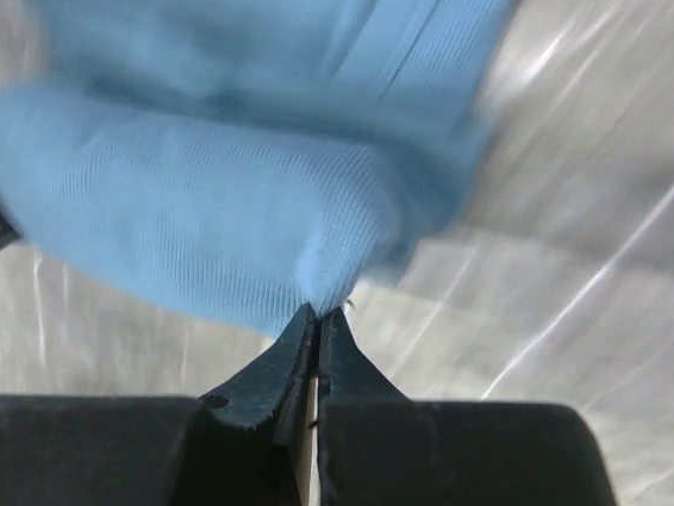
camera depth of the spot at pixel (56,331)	35 cm
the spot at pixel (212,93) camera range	20 cm
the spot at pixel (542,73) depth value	15 cm
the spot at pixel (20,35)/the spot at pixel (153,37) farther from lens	the spot at pixel (20,35)
